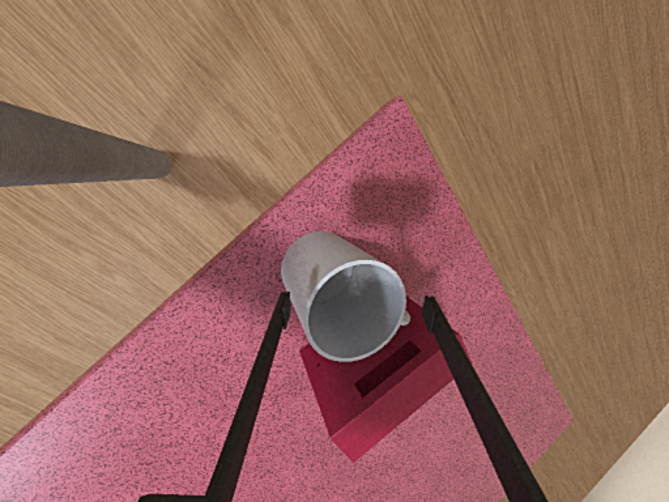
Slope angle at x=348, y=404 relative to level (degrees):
90 deg
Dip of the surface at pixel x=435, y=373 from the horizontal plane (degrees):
0 deg
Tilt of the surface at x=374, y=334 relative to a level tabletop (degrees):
90 deg
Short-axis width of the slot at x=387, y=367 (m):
0.017 m
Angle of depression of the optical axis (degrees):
65 deg
